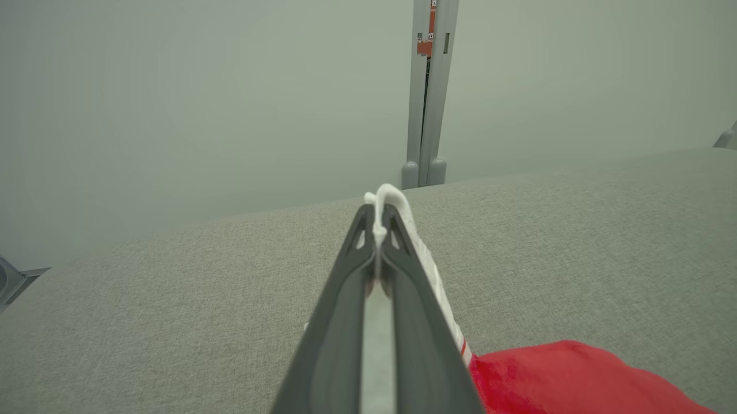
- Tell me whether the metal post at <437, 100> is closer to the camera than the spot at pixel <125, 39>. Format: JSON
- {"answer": false}
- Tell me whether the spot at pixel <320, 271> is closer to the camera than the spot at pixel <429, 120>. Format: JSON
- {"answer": true}
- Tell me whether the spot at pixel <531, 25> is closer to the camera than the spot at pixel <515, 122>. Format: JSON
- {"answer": true}
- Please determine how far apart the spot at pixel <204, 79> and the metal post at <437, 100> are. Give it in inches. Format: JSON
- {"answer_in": 17.1}
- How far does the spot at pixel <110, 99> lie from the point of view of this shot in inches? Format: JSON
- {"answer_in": 18.3}
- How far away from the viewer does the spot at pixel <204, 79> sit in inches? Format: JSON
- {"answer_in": 18.7}
